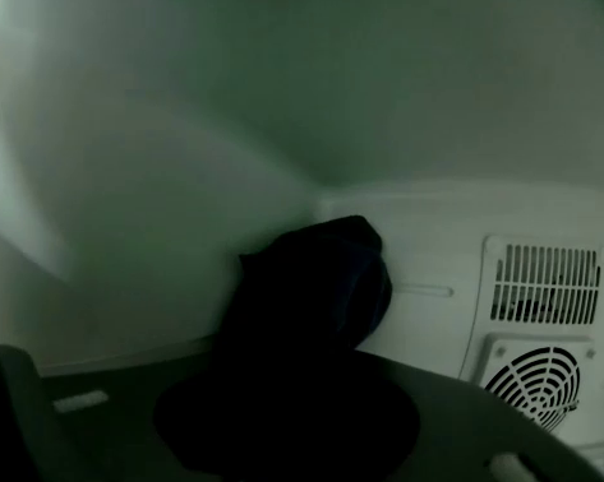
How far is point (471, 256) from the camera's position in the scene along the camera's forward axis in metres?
0.096

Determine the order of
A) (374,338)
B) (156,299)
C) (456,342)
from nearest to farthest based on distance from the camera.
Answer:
(156,299)
(456,342)
(374,338)

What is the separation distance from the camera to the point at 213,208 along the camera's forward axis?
8.3 cm

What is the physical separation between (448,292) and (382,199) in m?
0.076

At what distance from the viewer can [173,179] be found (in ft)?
0.216

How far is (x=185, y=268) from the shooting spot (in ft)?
0.240

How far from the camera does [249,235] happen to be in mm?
111

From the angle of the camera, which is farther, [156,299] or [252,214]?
[252,214]

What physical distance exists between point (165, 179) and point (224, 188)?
2.8 cm

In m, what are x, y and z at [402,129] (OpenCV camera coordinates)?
(0.045, -0.049, 0.074)

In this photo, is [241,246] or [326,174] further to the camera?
[326,174]

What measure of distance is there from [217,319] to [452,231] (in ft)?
0.500

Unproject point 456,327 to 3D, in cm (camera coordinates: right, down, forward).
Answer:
(9.6, 5.2, 9.5)

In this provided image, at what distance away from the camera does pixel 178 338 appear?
6.9cm

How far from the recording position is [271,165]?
0.351ft

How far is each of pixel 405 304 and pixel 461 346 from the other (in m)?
0.046

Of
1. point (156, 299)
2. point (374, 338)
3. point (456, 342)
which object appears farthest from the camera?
point (374, 338)

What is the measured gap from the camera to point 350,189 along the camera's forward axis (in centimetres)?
14.0

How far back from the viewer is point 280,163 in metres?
0.109

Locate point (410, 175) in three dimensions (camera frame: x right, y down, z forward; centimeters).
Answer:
(6.8, -4.2, 11.0)

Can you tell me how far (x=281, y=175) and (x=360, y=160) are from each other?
1.88 inches

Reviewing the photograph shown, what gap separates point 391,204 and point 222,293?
125 millimetres

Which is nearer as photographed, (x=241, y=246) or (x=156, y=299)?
(x=156, y=299)
